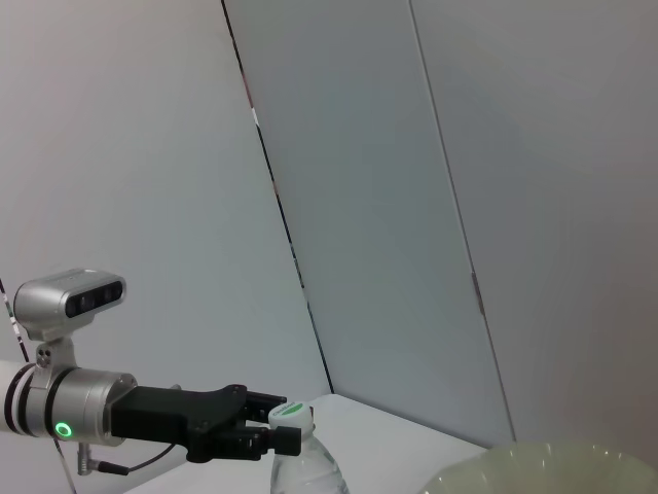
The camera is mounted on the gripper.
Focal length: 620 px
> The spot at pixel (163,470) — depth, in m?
0.895
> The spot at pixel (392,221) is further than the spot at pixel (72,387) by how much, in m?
0.266
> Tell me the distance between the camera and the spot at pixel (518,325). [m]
0.633
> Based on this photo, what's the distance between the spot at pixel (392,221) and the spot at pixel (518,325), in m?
0.203
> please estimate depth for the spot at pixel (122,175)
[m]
0.867
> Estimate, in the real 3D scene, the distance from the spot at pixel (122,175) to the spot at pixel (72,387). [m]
0.440
